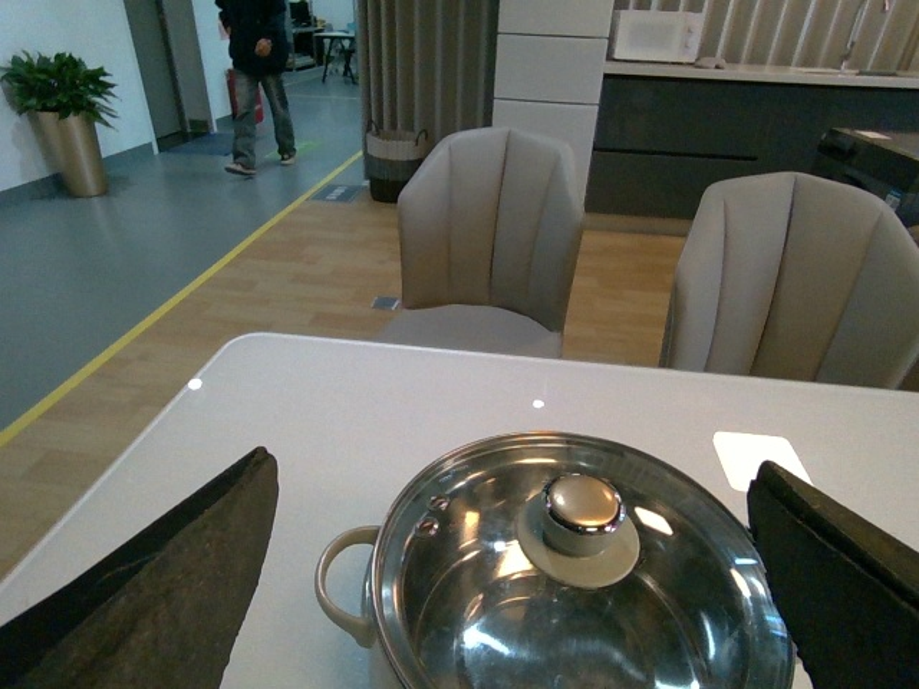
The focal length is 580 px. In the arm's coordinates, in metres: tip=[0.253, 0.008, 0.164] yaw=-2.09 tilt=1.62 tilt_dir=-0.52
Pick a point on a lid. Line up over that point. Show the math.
Lid: at (687, 610)
Spot straight below the gripper: below the image
Error right in the image ≈ 0.145 m
Error up in the image ≈ 0.167 m
Image right, in the arm's axes = (cos(yaw), sin(yaw)) = (cos(-2.09), sin(-2.09)) = (-0.496, -0.868)
Image up, in the arm's axes = (-sin(yaw), cos(yaw)) = (0.868, -0.496)
Move = error right × image right + error up × image up = 0.145 × (-0.496, -0.868) + 0.167 × (0.868, -0.496) = (0.073, -0.209) m
Goal = tip + move = (0.253, 0.008) + (0.073, -0.209) = (0.326, -0.201) m
Length of the move = √(0.073² + (-0.209)²) = 0.221 m
Lined up before the move (within 0.02 m)? 0.221 ≥ 0.02, so no
